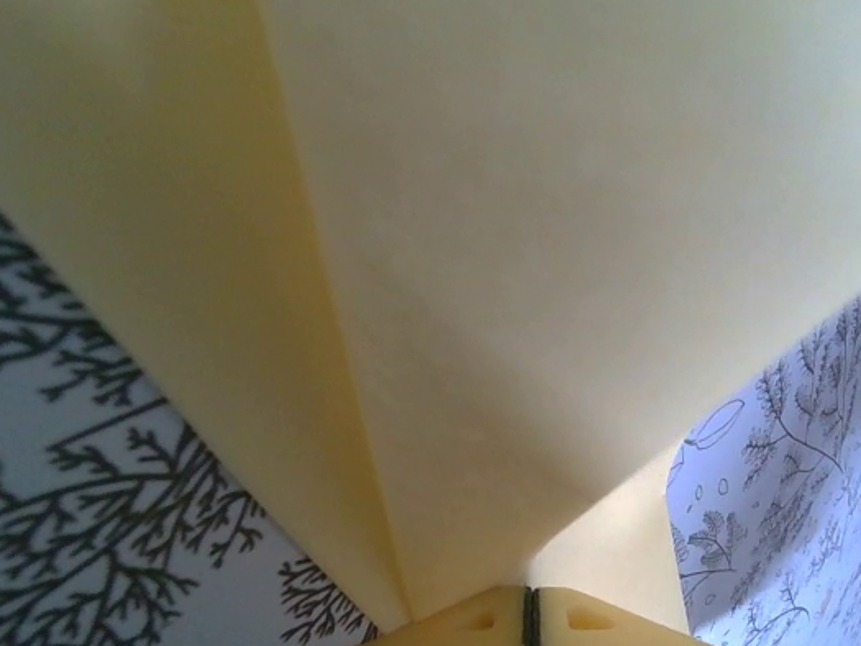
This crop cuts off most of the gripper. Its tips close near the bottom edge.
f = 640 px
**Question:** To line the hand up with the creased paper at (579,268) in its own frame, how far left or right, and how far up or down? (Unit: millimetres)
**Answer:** 6 mm right; 49 mm up.

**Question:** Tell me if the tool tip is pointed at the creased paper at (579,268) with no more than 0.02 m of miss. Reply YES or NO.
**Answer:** NO.

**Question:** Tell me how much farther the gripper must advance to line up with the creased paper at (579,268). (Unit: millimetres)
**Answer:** 12 mm.

